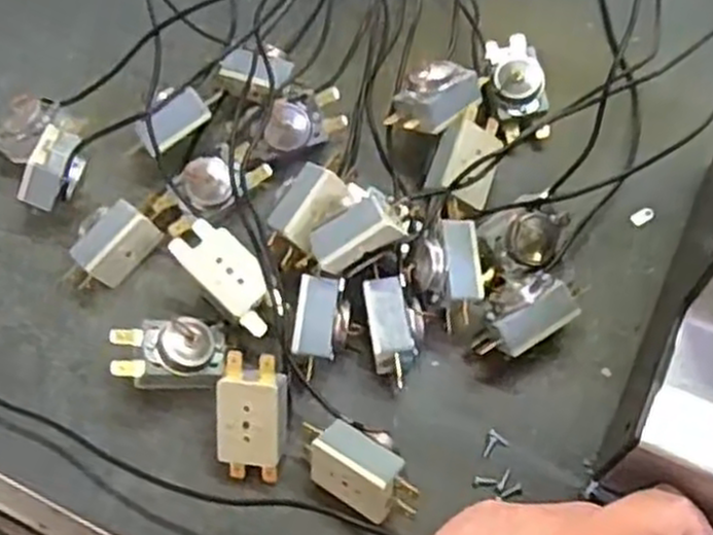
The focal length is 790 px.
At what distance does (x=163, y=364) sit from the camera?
13.83 inches

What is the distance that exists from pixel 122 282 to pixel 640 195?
0.268 m

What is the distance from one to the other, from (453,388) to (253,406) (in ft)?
0.309

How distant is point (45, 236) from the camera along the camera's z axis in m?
0.415

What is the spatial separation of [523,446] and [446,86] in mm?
177

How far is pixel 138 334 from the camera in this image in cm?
36.0

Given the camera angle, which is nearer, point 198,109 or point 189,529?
point 189,529

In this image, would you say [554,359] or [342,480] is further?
[554,359]

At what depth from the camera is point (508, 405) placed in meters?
0.363

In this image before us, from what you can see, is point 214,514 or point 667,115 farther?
point 667,115

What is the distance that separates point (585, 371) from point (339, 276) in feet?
0.405

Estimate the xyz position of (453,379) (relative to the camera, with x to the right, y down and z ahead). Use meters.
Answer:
(0.046, 0.053, 0.369)

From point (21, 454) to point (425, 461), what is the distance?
188mm

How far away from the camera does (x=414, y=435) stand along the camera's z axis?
0.360 m

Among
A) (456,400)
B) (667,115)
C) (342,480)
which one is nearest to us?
(342,480)

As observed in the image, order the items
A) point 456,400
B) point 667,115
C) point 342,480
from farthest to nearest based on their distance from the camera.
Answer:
point 667,115 → point 456,400 → point 342,480

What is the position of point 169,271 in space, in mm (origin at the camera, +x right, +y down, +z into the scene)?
(-95, 2, 400)

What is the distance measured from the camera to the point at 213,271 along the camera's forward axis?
1.192ft

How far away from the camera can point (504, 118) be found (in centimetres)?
41.1

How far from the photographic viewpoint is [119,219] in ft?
1.265

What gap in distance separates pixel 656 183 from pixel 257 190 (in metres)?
0.206

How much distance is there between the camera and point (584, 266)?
1.277 feet

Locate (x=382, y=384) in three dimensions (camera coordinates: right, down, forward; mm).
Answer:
(12, 55, 371)
